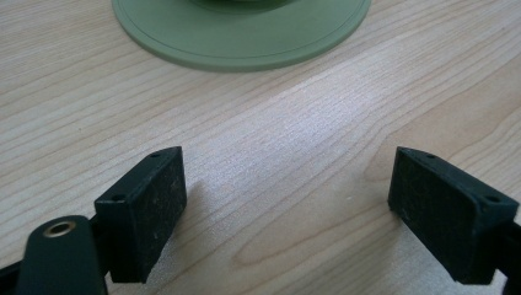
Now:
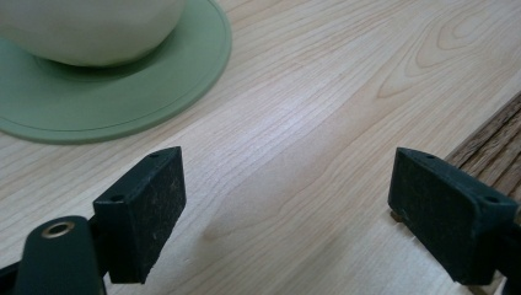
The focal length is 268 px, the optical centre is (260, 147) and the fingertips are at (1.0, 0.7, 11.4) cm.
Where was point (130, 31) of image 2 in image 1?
out of view
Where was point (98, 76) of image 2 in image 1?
[239, 9]
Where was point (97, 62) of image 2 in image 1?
out of view
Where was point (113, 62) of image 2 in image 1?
out of view
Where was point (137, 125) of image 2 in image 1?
[282, 59]
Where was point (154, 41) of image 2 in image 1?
out of view
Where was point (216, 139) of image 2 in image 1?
[362, 84]
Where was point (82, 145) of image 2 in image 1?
[228, 73]
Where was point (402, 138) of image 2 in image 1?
out of view
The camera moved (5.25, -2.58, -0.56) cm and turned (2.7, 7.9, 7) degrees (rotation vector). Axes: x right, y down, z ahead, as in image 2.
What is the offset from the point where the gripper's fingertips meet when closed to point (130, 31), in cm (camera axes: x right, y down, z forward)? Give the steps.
Match in image 1: out of view, so can't triangulate
Estimated depth ≈ 12.7 cm
Right of the camera = (x − centre x) × depth / focal length = (130 − 260) × 12.7 / 268 = -6.2 cm
Down from the camera = (y − centre y) × depth / focal length = (31 − 147) × 12.7 / 268 = -5.5 cm
From the fingertips = (right, down, depth) − fingertips = (-6.2, -5.5, 12.7) − (1.0, 0.7, 11.4) = (-7.2, -6.2, 1.3) cm
Is that point where the fingertips would close? no
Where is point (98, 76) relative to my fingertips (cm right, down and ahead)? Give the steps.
Match in image 1: (239, 9)
Lens distortion: small
Without the rotation = (239, 9) rotated by (-2.7, -7.9, -7) degrees = (186, 27)
Parallax in x = 186 − 98 = 88 px
Pixels from centre = 186 − 260 = -74 px
Depth = (focal length × move right − pixels from centre × move ahead) / parallax = (268 × 5.25 − (-74) × (-0.56)) / 88 = (1407 − 41.44) / 88 = 1365.56 / 88 = 15.5 cm
Right of the camera = (x − centre x) × depth / focal length = (98 − 260) × 15.5 / 268 = -9.4 cm
Down from the camera = (y − centre y) × depth / focal length = (76 − 147) × 15.5 / 268 = -4.1 cm
From the fingertips = (right, down, depth) − fingertips = (-9.4, -4.1, 15.5) − (1.0, 0.7, 11.4) = (-10.4, -4.8, 4.1) cm
Is that point where the fingertips would close? no
